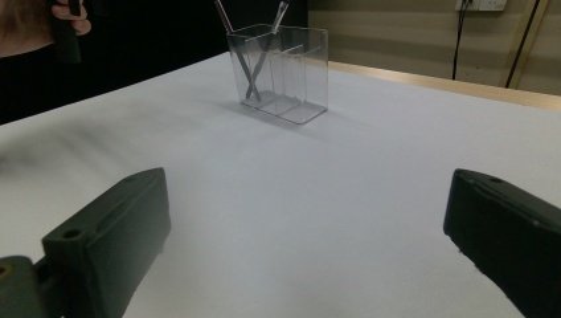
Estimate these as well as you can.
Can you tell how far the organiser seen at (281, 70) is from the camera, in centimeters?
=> 33.2 cm.
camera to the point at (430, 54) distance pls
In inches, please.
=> 54.0 in.
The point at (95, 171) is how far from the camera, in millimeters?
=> 320 mm.
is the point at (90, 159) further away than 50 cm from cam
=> No.
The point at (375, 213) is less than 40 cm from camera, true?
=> Yes.
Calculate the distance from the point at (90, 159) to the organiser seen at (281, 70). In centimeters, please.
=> 25.0 cm.
